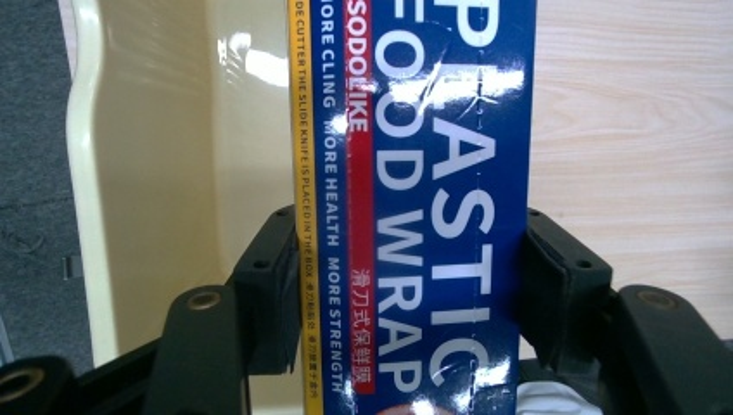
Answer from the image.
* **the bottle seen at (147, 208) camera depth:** not in frame
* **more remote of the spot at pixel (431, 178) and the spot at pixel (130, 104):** the spot at pixel (130, 104)
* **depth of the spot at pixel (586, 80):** 33 cm
